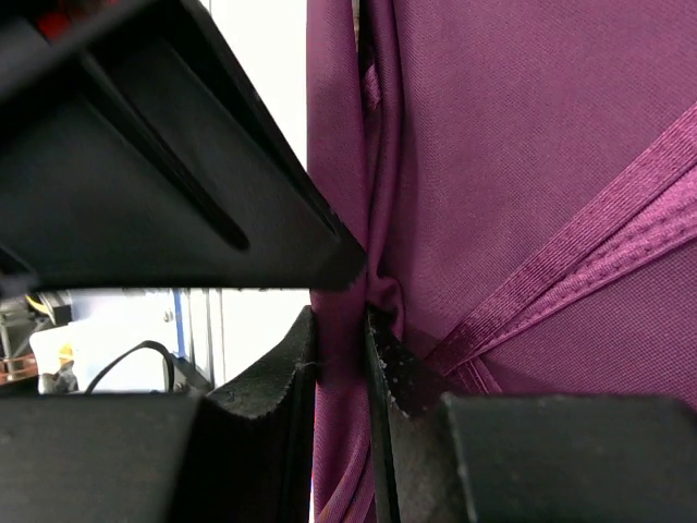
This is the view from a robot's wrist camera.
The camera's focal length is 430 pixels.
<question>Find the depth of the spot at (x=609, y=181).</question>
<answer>It's roughly 9.2 centimeters from the lens.</answer>
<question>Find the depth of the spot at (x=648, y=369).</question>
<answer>It's roughly 9.2 centimeters from the lens.</answer>
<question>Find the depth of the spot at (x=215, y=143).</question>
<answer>It's roughly 9.7 centimeters from the lens.</answer>
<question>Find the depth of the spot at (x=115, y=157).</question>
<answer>It's roughly 8.7 centimeters from the lens.</answer>
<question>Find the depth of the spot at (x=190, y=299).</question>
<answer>It's roughly 28.7 centimeters from the lens.</answer>
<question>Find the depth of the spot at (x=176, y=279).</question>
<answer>It's roughly 9.2 centimeters from the lens.</answer>
